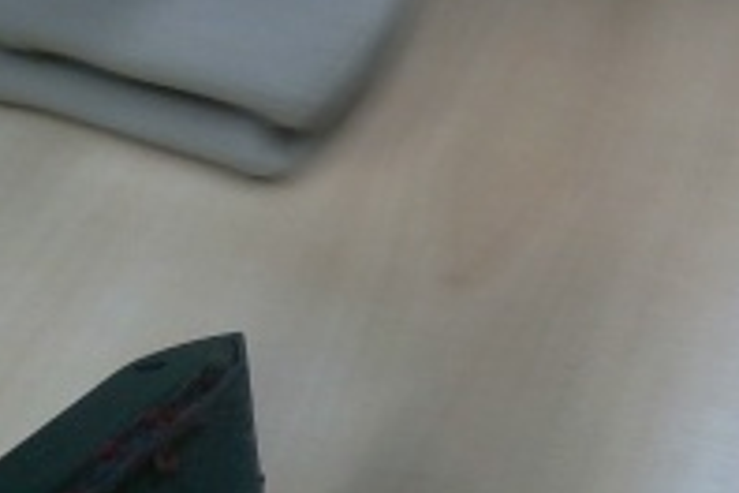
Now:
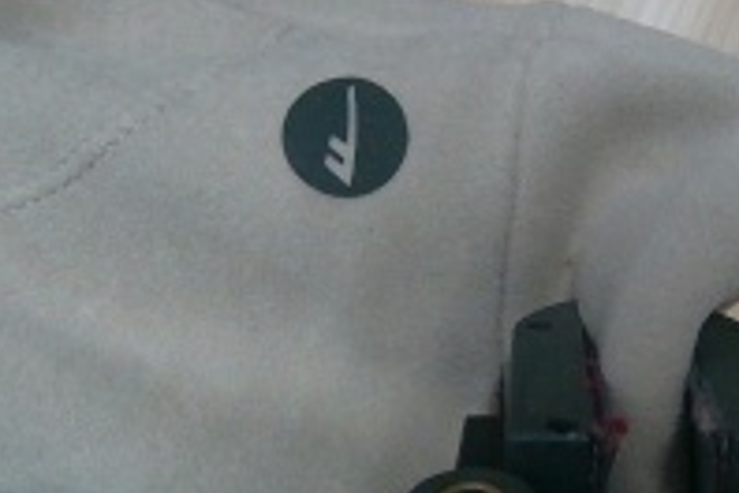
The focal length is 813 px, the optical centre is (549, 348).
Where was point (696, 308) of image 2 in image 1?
moved
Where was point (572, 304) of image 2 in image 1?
moved
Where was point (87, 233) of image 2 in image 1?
out of view
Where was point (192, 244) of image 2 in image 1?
out of view
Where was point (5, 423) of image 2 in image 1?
out of view
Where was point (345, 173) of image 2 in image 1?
out of view
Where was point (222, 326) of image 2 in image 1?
out of view
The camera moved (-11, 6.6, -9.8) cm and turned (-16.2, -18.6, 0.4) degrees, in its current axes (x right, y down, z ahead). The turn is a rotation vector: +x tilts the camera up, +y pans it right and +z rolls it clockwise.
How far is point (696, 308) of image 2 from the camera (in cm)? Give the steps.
Same point in image 1: it moved, so can't triangulate
Estimated depth ≈ 9.7 cm
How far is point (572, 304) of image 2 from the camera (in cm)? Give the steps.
Same point in image 1: it moved, so can't triangulate
Estimated depth ≈ 10.7 cm
